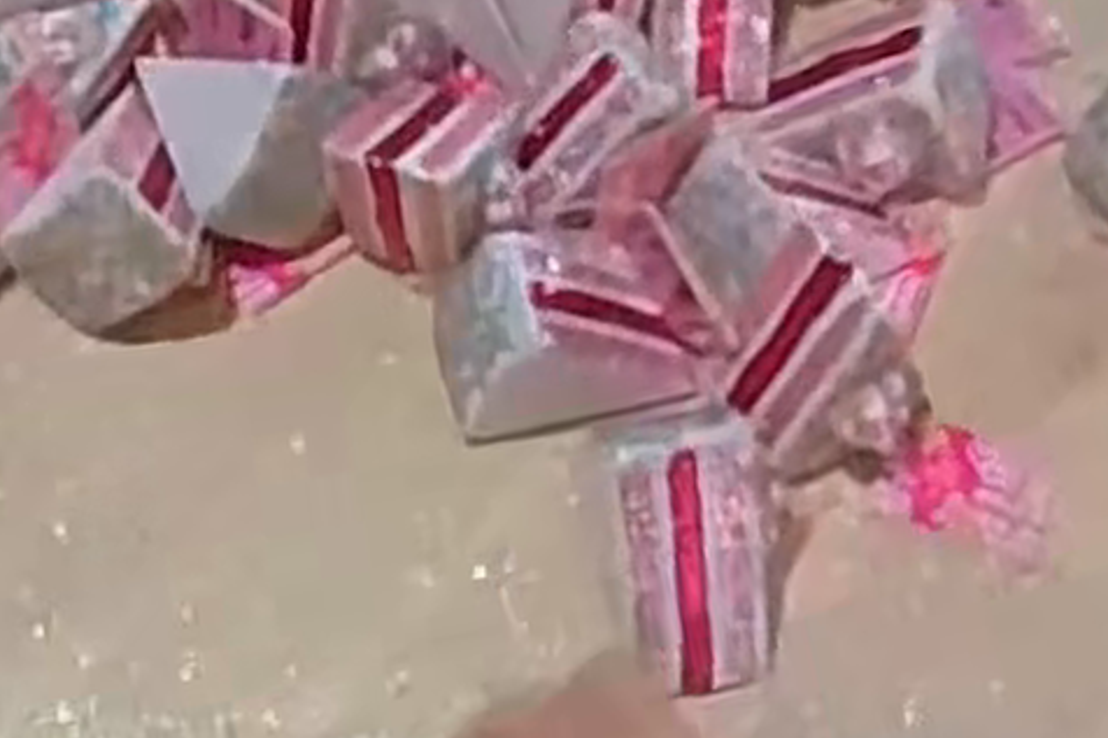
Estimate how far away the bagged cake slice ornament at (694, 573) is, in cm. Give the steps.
Edge pixels: (690, 415), (712, 695)
Physical size ~ 9.2 cm
Apparent size = sqrt((712 - 690)**2 + (695 - 415)**2) = 281 px
Focal length ~ 1870 px
Distance from the camera = focal length * physical size / apparent size = 1870 * 9.2 / 281 = 61.2 cm
